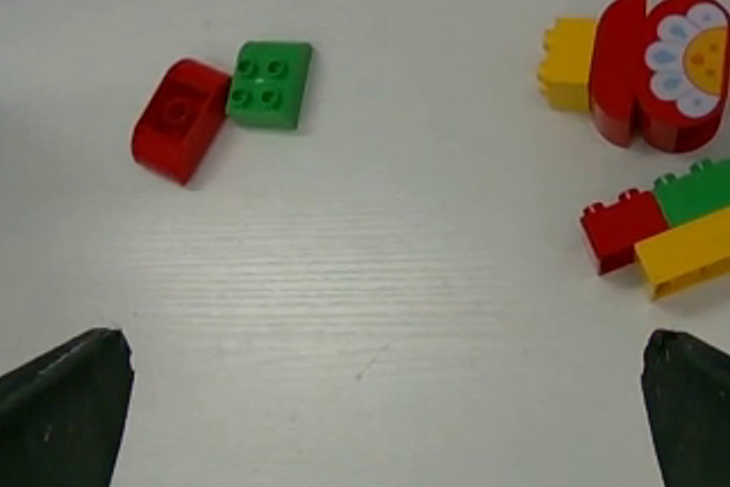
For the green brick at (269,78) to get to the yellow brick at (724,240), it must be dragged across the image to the right.
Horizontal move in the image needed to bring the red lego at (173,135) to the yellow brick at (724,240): right.
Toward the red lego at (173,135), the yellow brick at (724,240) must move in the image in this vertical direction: up.
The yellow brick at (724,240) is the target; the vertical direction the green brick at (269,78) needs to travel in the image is down.
